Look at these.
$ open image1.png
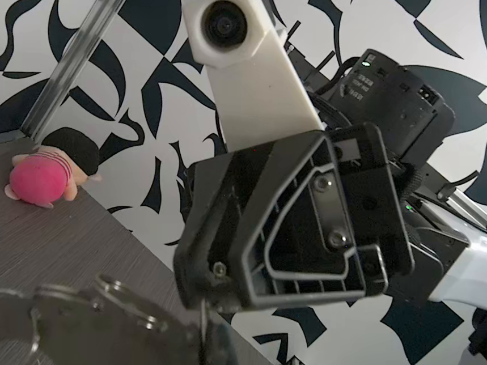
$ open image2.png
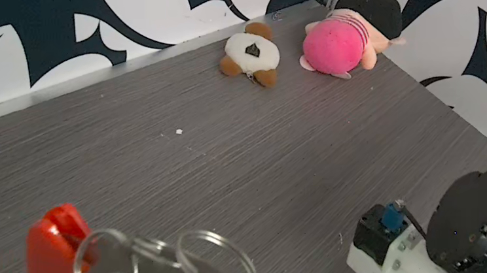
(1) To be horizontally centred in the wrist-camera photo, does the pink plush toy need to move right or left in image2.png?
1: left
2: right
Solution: 1
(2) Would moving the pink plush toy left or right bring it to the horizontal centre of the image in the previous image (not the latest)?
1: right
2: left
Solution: 1
